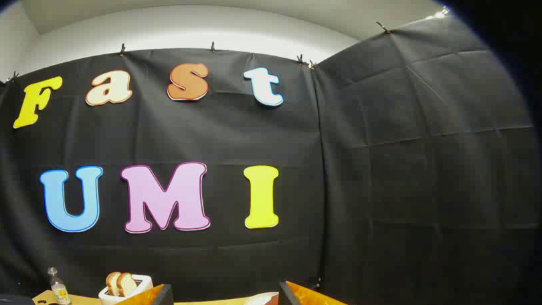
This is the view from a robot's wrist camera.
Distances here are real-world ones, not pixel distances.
Report the point-to-point distance between the point at (146,229) and the point at (248,108).
Answer: About 794 mm apart.
Can you tell how far the point at (146,229) is from the camera?
Answer: 681 mm from the camera.
Distance of the point at (269,124) from the lens?
Answer: Roughly 1098 mm from the viewpoint.
Range to the point at (374,83)?
Answer: It's roughly 1004 mm from the lens.
Camera distance of the point at (273,214)?
Answer: 954 mm.
the depth at the point at (334,188)?
Answer: 1085 mm.
The point at (248,108) is how far from the camera?
Answer: Depth: 1074 mm.
How far is the point at (269,124) away from the point at (273,214)?
Answer: The distance is about 501 mm.
